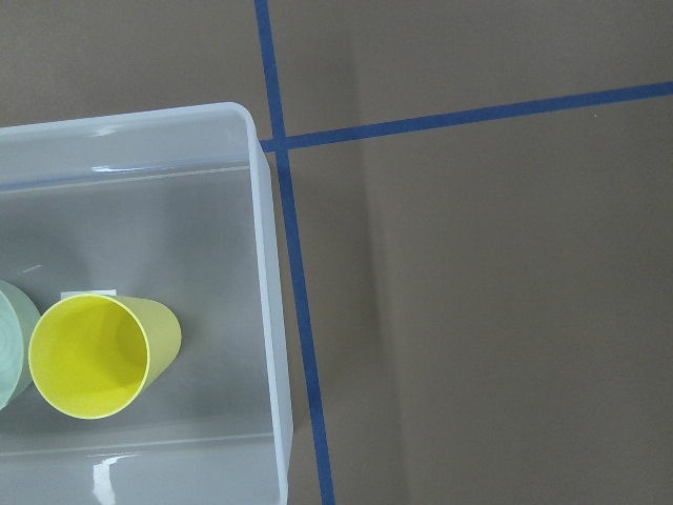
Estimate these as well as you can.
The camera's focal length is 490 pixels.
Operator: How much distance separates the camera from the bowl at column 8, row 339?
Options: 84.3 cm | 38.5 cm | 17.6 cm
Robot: 38.5 cm
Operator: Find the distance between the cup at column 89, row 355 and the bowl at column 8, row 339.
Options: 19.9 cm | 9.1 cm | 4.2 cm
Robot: 9.1 cm
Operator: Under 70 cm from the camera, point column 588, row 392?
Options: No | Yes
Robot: Yes
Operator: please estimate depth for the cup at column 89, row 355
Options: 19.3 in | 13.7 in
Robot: 13.7 in
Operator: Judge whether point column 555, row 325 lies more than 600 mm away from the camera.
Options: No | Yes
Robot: No
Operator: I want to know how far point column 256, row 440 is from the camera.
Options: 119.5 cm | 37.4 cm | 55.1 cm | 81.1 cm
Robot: 37.4 cm
